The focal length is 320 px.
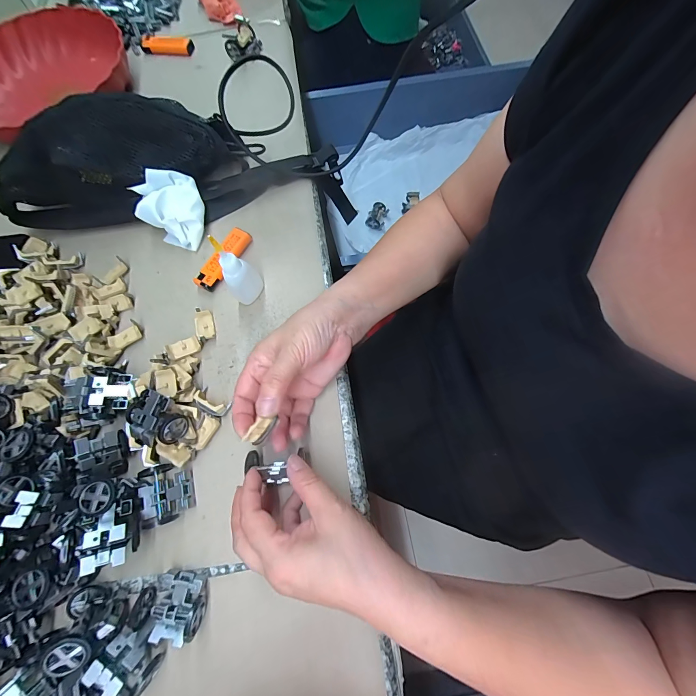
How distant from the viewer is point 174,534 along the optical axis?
289mm

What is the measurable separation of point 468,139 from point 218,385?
2.478 feet

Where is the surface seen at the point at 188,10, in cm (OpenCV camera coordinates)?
(-26.7, -56.4, 52.3)

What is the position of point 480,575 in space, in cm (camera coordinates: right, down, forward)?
(28.7, 49.2, 69.9)

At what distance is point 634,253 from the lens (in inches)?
6.00

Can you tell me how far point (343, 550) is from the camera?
20.5 cm

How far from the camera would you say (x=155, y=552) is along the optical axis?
0.28 metres

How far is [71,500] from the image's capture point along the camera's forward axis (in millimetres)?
281

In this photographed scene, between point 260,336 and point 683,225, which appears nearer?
point 683,225

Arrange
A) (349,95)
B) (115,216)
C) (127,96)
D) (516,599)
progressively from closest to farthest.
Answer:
1. (516,599)
2. (127,96)
3. (115,216)
4. (349,95)

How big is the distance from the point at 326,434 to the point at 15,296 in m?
0.36

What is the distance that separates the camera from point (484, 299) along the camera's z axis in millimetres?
250

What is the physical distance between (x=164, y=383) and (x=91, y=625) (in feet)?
0.62

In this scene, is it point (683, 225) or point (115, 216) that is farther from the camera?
point (115, 216)

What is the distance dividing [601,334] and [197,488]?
330mm

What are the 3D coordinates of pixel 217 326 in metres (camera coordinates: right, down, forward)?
(-0.141, -0.023, 0.345)

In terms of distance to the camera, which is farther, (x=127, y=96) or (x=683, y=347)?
(x=127, y=96)

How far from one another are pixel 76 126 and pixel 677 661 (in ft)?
2.13

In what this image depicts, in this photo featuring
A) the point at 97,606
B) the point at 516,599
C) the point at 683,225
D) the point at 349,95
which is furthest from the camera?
the point at 349,95

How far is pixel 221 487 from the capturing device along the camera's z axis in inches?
11.70

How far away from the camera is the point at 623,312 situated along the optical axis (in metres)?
0.16

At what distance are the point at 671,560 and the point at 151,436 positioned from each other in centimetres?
36.1

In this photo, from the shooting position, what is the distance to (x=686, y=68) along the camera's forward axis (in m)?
0.13
